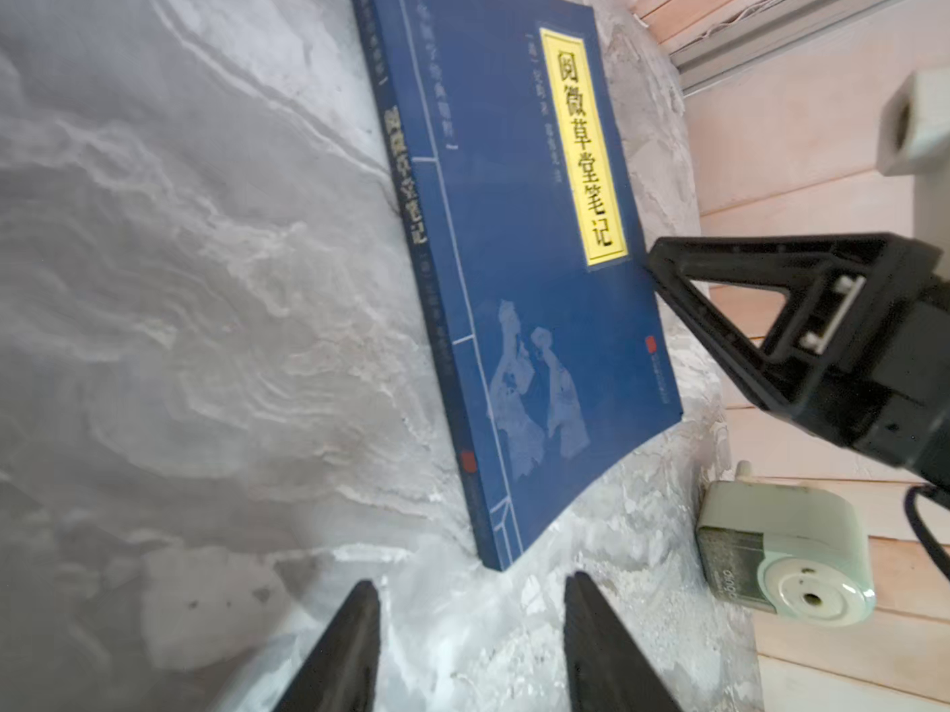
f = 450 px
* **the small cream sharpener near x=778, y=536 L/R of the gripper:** Right.
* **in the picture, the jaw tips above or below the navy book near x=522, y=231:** Below.
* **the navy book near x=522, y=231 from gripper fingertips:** 0.107 meters.
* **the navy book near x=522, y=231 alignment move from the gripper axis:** 0.017 meters right; 0.047 meters up.
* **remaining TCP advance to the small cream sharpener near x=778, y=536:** 0.128 meters.
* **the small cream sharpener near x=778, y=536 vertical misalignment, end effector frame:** 0.134 meters down.
